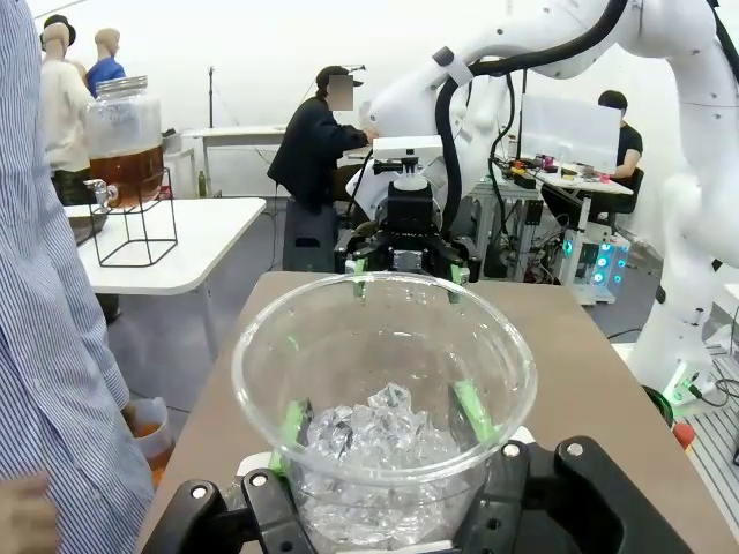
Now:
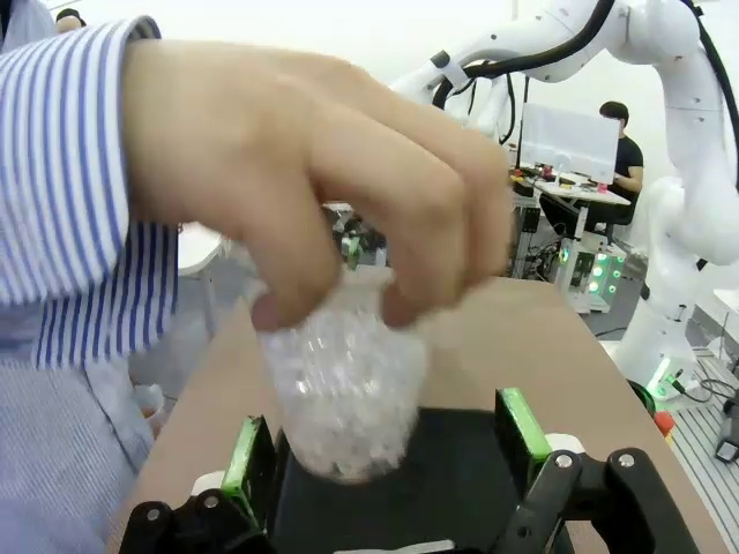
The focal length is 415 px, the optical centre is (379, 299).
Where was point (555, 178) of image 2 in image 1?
[557, 169]
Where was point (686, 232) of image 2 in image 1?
[703, 234]
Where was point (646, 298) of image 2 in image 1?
[661, 301]
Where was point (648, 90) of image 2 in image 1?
[647, 78]
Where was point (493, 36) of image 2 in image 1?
[499, 31]
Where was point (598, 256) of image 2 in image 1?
[602, 247]
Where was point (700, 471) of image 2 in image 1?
[718, 478]
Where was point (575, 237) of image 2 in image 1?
[579, 228]
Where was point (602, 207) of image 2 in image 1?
[604, 196]
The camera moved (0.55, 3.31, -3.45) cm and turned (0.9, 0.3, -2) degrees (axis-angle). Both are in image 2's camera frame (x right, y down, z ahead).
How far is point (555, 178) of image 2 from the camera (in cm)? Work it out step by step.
Match in image 1: (557, 169)
Lens distortion: too large to triangulate
Estimated depth ≈ 228.1 cm
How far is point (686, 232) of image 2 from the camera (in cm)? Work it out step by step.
Match in image 1: (703, 234)
Lens distortion: too large to triangulate
Estimated depth ≈ 54.6 cm
